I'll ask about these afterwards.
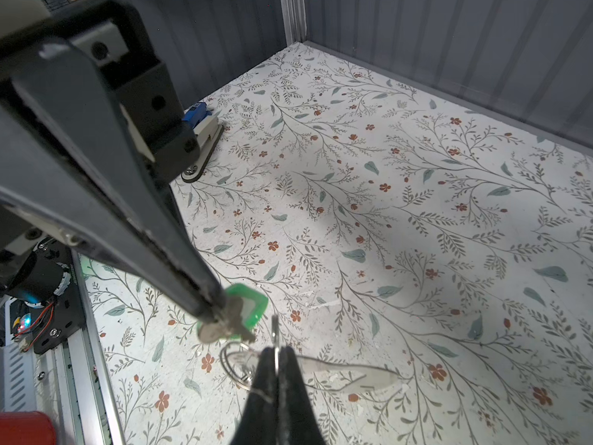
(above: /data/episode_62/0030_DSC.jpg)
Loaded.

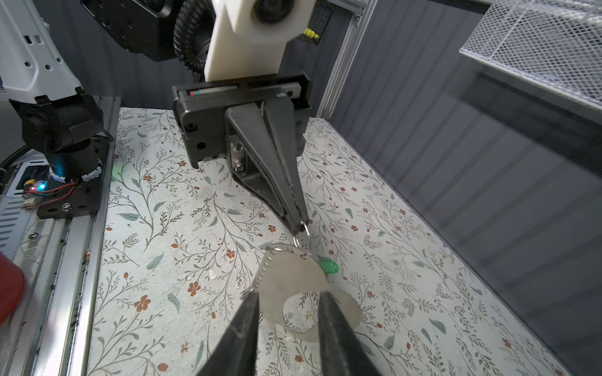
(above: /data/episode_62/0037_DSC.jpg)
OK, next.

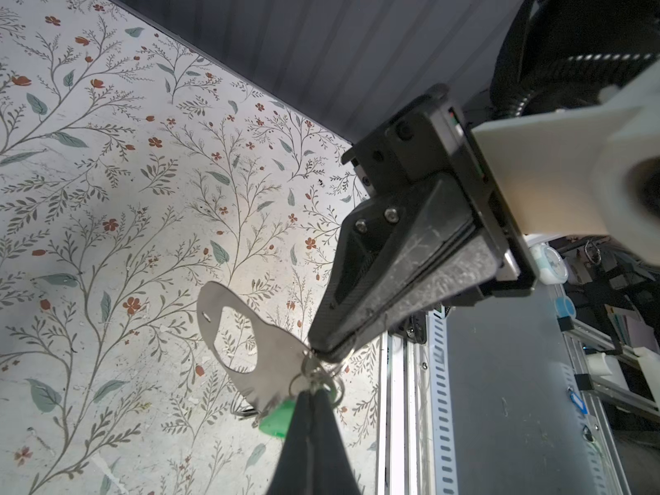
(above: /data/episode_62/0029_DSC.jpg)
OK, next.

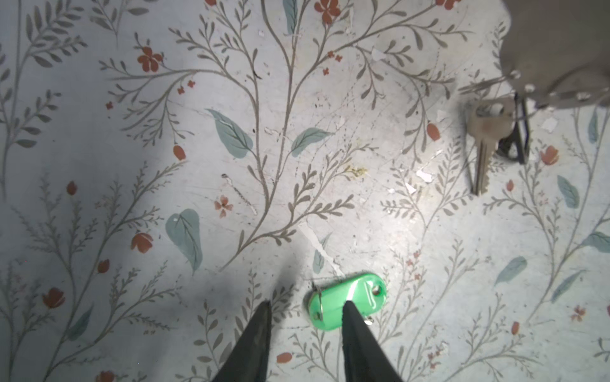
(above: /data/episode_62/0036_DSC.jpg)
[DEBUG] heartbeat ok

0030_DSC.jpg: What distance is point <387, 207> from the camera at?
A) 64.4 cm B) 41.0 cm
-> B)
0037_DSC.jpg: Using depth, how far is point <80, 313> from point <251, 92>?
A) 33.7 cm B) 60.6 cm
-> A)
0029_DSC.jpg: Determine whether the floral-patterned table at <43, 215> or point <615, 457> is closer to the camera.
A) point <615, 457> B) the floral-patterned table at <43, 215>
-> B)
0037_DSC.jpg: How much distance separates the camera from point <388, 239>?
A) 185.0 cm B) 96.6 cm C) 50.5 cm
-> C)
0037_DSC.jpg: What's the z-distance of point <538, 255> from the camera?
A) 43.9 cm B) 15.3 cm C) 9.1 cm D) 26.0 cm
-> A)
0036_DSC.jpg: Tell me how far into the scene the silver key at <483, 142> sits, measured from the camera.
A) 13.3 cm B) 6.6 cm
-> A)
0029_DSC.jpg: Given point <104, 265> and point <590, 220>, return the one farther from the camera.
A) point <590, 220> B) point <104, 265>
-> B)
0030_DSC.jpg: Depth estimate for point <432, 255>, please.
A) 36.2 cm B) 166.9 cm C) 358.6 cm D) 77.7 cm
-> A)
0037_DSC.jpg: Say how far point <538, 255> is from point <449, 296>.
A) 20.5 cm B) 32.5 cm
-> A)
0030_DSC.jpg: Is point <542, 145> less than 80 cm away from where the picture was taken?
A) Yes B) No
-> A)
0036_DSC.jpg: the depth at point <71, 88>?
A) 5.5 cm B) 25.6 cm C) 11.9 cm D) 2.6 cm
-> C)
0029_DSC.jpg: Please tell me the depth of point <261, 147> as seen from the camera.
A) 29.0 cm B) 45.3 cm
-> B)
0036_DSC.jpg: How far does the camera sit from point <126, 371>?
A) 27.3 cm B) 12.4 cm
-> B)
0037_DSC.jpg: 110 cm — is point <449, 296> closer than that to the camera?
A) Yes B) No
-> A)
